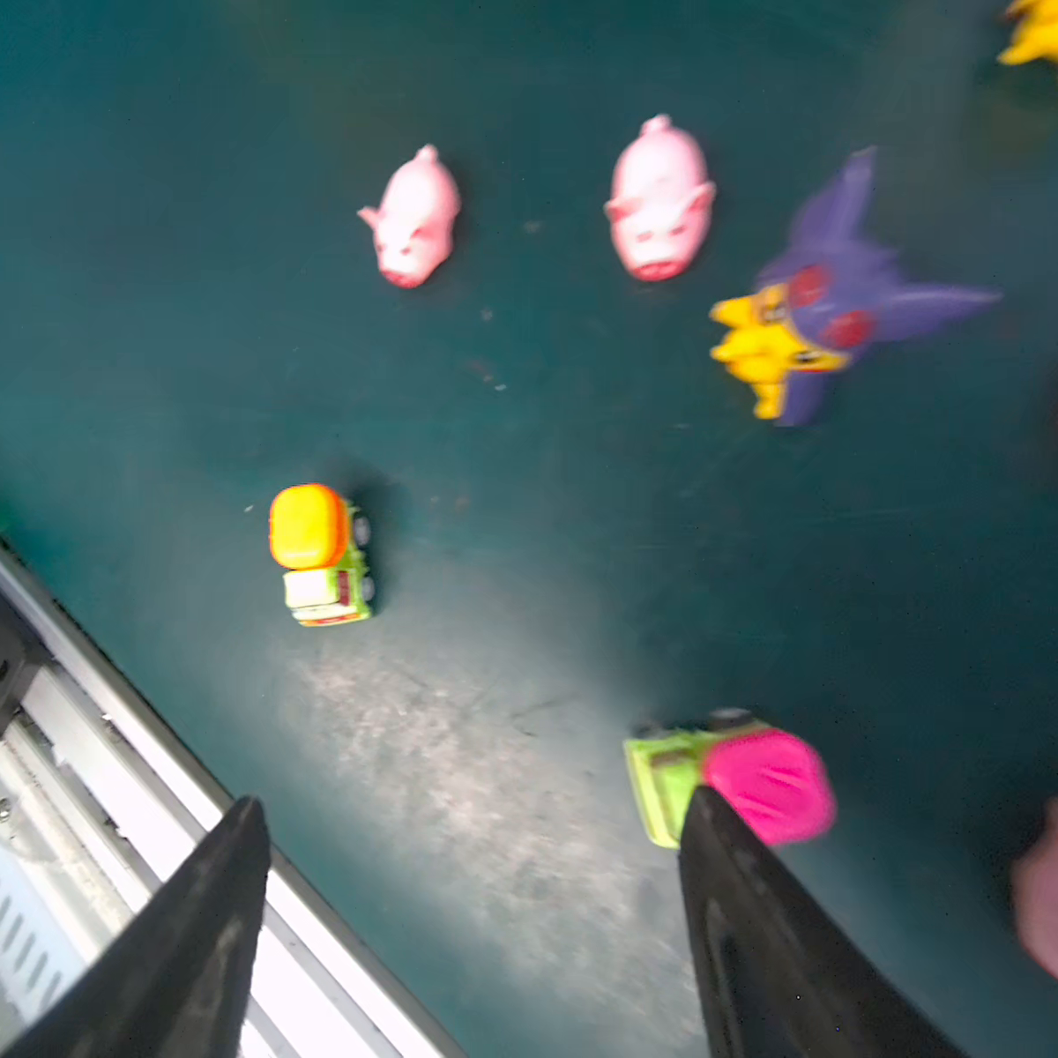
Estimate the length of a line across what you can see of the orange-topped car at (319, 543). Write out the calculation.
Physical span ≈ 5.1 cm
Opposite edges: (316, 484), (325, 624)
Apparent span = √((325 - 316)² + (624 - 484)²) = 140 px
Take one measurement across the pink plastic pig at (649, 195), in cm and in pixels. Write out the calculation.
Physical span ≈ 3.5 cm
Opposite edges: (613, 186), (710, 212)
Apparent span = √((710 - 613)² + (212 - 186)²) = 100 px
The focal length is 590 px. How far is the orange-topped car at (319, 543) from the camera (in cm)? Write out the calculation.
Distance = focal length × physical span / apparent span = 590 × 5.1 / 140 = 21.5 cm
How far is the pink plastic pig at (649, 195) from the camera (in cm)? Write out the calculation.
Distance = focal length × physical span / apparent span = 590 × 3.5 / 100 = 20.6 cm
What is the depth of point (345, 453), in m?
0.26
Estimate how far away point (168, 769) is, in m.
0.26
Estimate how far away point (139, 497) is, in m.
0.30
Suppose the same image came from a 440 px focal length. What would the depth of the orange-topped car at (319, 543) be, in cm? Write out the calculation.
Distance = focal length × physical span / apparent span = 440 × 5.1 / 140 = 16.0 cm
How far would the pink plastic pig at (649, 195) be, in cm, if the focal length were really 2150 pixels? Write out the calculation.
Distance = focal length × physical span / apparent span = 2150 × 3.5 / 100 = 75.2 cm
